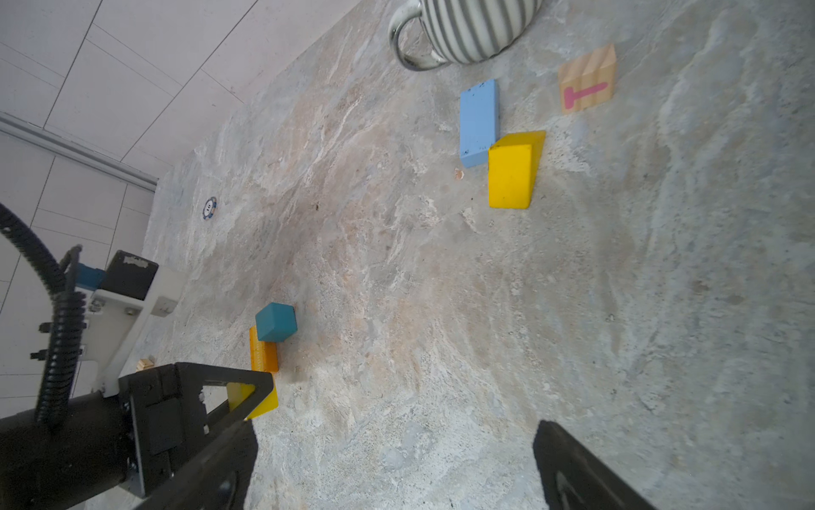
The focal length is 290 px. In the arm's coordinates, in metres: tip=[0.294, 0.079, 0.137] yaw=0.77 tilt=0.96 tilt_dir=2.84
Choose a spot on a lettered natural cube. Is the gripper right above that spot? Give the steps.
Lettered natural cube: at (586, 82)
Spot straight below the gripper: (493, 408)
Offset right in the image ≈ 0.088 m
Offset up in the image ≈ 0.185 m
Image right, in the arm's axes = (cos(yaw), sin(yaw)) = (cos(0.77), sin(0.77)) = (0.718, 0.696)
Image up, in the arm's axes = (-sin(yaw), cos(yaw)) = (-0.696, 0.718)
Move = offset right × image right + offset up × image up = 0.088 × (0.718, 0.696) + 0.185 × (-0.696, 0.718) = (-0.066, 0.194) m
Target = tip + move = (0.294, 0.079) + (-0.066, 0.194) = (0.228, 0.273) m
Distance to move = √((-0.066)² + 0.194²) = 0.205 m
Lined up (within 0.02 m)? 0.205 ≥ 0.02, so no
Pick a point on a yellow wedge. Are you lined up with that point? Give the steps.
Yellow wedge: at (514, 172)
Spot straight below the gripper: (493, 408)
Offset right in the image ≈ 0.038 m
Offset up in the image ≈ 0.146 m
Image right, in the arm's axes = (cos(yaw), sin(yaw)) = (cos(0.77), sin(0.77)) = (0.718, 0.696)
Image up, in the arm's axes = (-sin(yaw), cos(yaw)) = (-0.696, 0.718)
Move = offset right × image right + offset up × image up = 0.038 × (0.718, 0.696) + 0.146 × (-0.696, 0.718) = (-0.074, 0.131) m
Target = tip + move = (0.294, 0.079) + (-0.074, 0.131) = (0.220, 0.210) m
Distance to move = √((-0.074)² + 0.131²) = 0.150 m
Lined up (within 0.02 m)? 0.150 ≥ 0.02, so no
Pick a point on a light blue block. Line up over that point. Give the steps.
Light blue block: at (479, 121)
Spot straight below the gripper: (493, 408)
Offset right in the image ≈ 0.019 m, after correcting for the viewing angle (in raw pixels, the point is left of the landing spot)
Offset up in the image ≈ 0.200 m
Image right, in the arm's axes = (cos(yaw), sin(yaw)) = (cos(0.77), sin(0.77)) = (0.718, 0.696)
Image up, in the arm's axes = (-sin(yaw), cos(yaw)) = (-0.696, 0.718)
Move = offset right × image right + offset up × image up = 0.019 × (0.718, 0.696) + 0.200 × (-0.696, 0.718) = (-0.126, 0.157) m
Target = tip + move = (0.294, 0.079) + (-0.126, 0.157) = (0.168, 0.236) m
Distance to move = √((-0.126)² + 0.157²) = 0.201 m
Lined up to begin with (within 0.02 m)? 0.201 ≥ 0.02, so no
